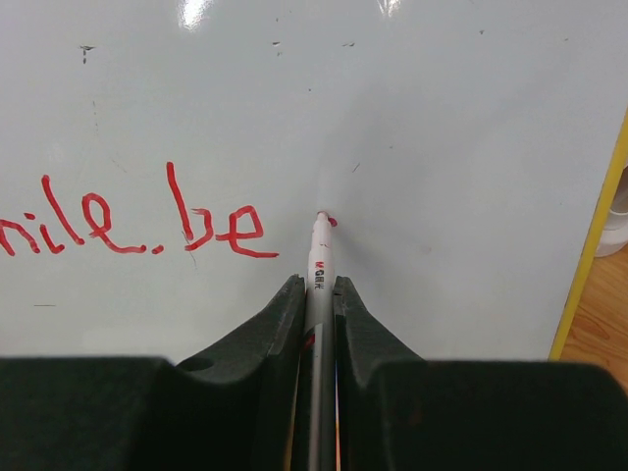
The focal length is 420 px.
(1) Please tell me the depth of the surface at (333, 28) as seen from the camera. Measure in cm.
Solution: It's about 15.0 cm away.
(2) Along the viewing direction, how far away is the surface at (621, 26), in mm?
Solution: Estimated at 142 mm.
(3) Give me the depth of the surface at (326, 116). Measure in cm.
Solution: Maybe 16.6 cm.
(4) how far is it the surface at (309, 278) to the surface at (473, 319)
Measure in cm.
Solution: ~11.5 cm
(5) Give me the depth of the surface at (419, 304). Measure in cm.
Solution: 21.5 cm.
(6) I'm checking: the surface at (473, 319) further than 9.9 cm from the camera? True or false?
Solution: True
